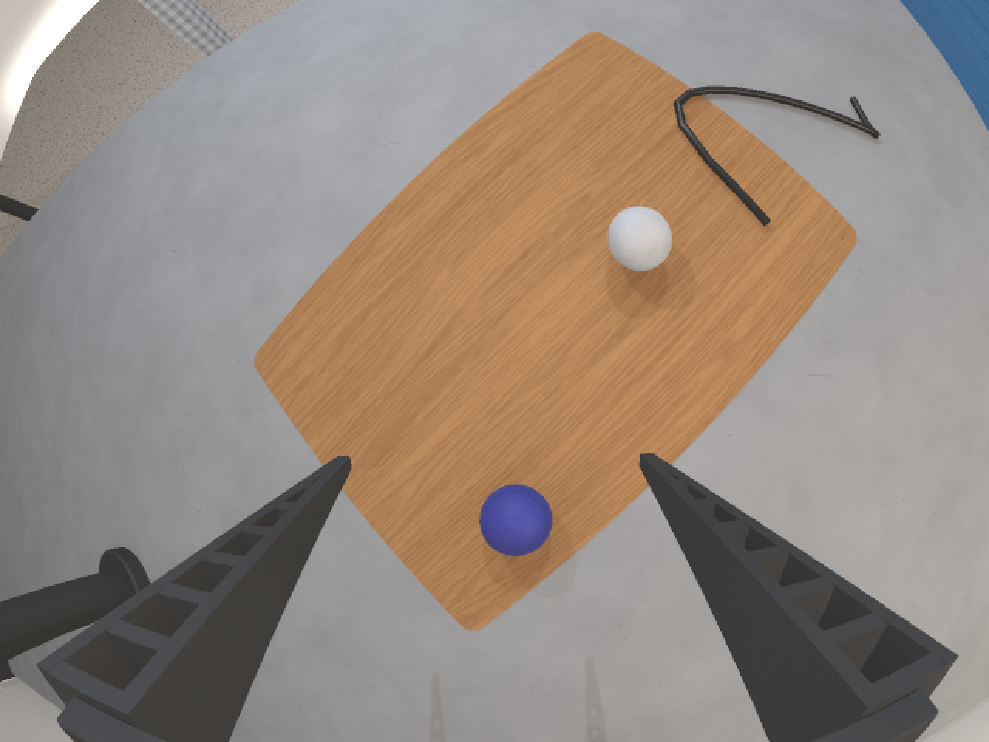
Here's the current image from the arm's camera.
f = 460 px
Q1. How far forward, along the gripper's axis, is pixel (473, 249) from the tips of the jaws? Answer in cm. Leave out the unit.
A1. 18.7

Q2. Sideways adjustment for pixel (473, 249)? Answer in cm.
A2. left: 1.4

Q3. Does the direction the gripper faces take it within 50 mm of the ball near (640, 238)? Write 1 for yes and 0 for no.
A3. 0

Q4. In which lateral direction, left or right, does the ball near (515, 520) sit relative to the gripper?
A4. right

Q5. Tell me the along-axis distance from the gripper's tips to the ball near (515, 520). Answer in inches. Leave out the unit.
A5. 3.3

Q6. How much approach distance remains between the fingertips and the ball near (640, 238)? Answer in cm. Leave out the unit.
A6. 12.6

